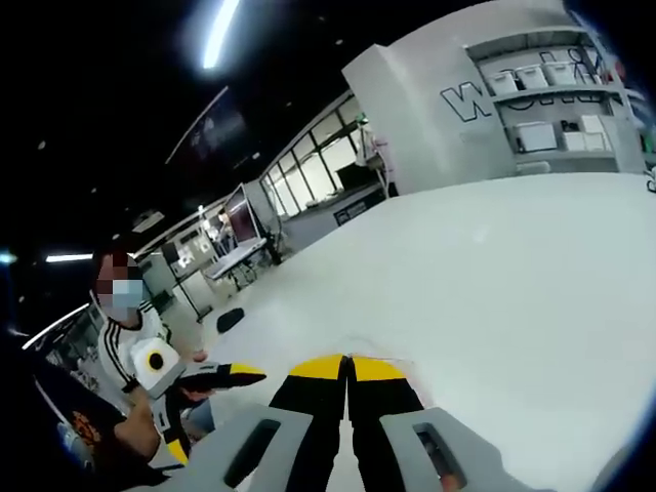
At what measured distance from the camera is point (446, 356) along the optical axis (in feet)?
0.67

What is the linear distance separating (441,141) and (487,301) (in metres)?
2.51

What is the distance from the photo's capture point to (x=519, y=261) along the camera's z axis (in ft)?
0.89

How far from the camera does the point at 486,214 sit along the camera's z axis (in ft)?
1.61

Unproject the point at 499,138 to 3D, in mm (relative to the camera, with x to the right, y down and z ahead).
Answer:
(1675, -1231, 1574)

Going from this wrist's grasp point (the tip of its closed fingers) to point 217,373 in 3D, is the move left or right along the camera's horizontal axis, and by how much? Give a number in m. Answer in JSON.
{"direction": "left", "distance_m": 0.180}

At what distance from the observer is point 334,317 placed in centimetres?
38.0

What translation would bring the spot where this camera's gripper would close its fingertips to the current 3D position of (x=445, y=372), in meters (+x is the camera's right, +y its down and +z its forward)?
(0.099, 0.069, 0.058)

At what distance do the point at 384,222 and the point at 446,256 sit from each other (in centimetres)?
44.6

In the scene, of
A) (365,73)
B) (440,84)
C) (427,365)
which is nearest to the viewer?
(427,365)

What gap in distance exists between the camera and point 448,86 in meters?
1.64

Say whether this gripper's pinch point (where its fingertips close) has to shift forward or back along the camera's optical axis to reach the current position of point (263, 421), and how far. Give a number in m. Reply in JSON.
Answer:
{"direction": "back", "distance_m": 0.078}

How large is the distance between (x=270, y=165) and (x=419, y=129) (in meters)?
4.22

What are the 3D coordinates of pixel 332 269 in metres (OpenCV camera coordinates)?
(-0.024, 0.039, 0.611)

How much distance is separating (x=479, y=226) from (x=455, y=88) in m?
2.31

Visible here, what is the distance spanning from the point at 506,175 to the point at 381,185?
1661 mm

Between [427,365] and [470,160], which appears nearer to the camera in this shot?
[427,365]

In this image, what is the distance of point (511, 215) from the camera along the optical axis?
0.41 m

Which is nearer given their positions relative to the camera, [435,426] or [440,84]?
[435,426]

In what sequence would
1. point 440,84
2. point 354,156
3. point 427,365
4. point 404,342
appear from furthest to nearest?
point 354,156 → point 440,84 → point 404,342 → point 427,365

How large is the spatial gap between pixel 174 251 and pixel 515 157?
16.292 feet

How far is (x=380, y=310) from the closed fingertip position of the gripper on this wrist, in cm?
22.5

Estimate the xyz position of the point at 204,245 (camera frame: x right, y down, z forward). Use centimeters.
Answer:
(-342.9, -24.7, 465.5)

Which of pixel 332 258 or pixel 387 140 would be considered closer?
pixel 332 258

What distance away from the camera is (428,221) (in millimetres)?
629

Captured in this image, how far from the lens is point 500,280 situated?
261 millimetres

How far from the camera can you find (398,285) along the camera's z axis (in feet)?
1.28
